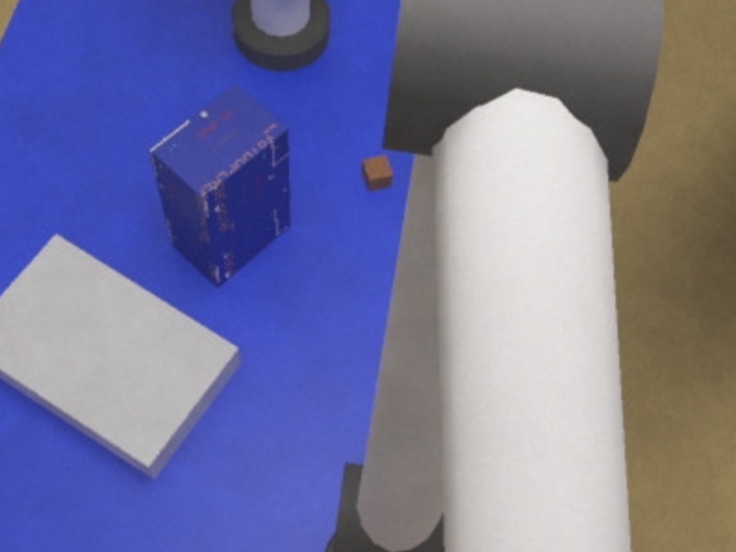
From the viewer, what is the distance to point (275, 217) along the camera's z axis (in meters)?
0.994

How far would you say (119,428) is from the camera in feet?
2.966

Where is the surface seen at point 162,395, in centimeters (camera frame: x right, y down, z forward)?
(-17.4, 10.1, 91.8)

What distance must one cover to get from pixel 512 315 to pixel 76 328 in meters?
0.698

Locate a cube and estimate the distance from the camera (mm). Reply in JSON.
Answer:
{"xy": [377, 173], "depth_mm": 1042}

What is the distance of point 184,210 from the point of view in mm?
912

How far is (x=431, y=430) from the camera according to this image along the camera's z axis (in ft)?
1.752

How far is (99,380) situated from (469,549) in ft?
2.195

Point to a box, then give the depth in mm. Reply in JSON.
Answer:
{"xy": [225, 184], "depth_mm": 868}

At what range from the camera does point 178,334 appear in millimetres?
943

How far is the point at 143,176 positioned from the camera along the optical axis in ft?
3.459

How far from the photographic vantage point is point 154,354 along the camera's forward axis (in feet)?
3.064

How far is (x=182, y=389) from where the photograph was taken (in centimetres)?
92.2

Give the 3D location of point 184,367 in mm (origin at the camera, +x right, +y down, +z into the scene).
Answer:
(-157, 79, 930)
